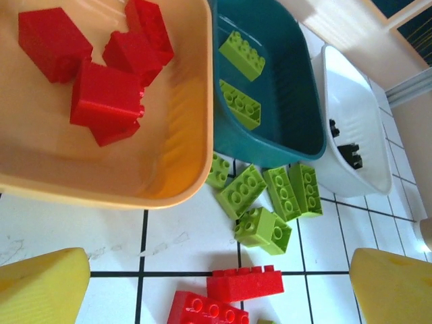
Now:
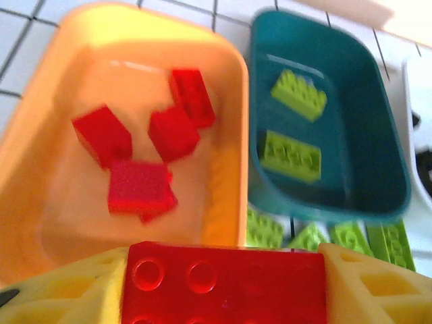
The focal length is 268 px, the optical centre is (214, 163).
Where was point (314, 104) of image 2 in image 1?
[255, 66]
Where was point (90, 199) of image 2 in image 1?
[36, 110]
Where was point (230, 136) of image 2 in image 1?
[191, 71]
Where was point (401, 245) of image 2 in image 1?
[313, 189]
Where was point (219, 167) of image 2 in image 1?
[176, 101]
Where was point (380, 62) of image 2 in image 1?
hidden
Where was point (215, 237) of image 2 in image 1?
[175, 161]
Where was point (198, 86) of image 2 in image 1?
[157, 20]
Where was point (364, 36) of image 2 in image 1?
hidden
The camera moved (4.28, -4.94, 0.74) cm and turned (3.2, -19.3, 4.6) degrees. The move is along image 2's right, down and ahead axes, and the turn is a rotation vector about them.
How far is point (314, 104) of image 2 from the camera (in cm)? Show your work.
In image 1: (255, 66)
Lens distortion: small
Corrected for the turn = (255, 66) rotated by (-3.2, 19.3, -4.6) degrees = (346, 66)
Shift in y = 66 - 104 = -38 px
Pixels from centre = 66 - 163 = -97 px
Depth = (focal length * move down - pixels from centre * move ahead) / shift = (268 * (-4.94) - (-97) * 0.74) / (-38) = (-1323.92 - (-71.78)) / (-38) = -1252.14 / (-38) = 33.0 cm
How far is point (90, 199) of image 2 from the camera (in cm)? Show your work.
In image 1: (36, 110)
Lens distortion: small
Corrected for the turn = (36, 110) rotated by (-3.2, 19.3, -4.6) degrees = (144, 141)
Shift in y = 141 - 199 = -58 px
Pixels from centre = 141 - 163 = -22 px
Depth = (focal length * move down - pixels from centre * move ahead) / shift = (268 * (-4.94) - (-22) * 0.74) / (-58) = (-1323.92 - (-16.28)) / (-58) = -1307.64 / (-58) = 22.5 cm
